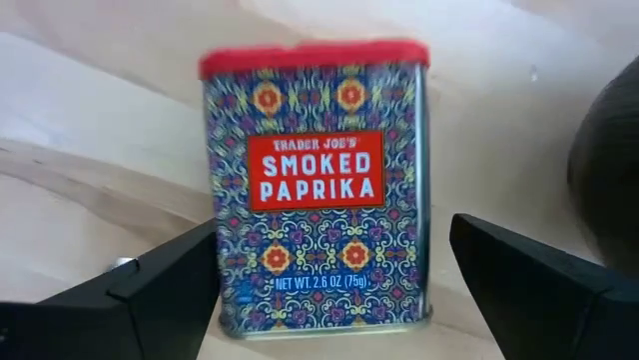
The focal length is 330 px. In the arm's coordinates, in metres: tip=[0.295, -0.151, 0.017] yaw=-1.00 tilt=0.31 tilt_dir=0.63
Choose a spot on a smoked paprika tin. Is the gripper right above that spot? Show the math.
Smoked paprika tin: pixel (316, 106)
Going straight down, the gripper lands at: (349, 232)
Offset right in the image ≈ -0.010 m
Offset up in the image ≈ 0.038 m
Image right, in the arm's axes = (cos(yaw), sin(yaw)) = (cos(-1.00), sin(-1.00)) = (0.540, -0.841)
Image up, in the arm's axes = (-sin(yaw), cos(yaw)) = (0.841, 0.540)
Move = offset right × image right + offset up × image up = -0.010 × (0.540, -0.841) + 0.038 × (0.841, 0.540) = (0.027, 0.029) m
Target = tip + move = (0.295, -0.151) + (0.027, 0.029) = (0.322, -0.122) m
Length of the move = √(0.027² + 0.029²) = 0.040 m
Lined up (within 0.02 m)? 0.040 ≥ 0.02, so no
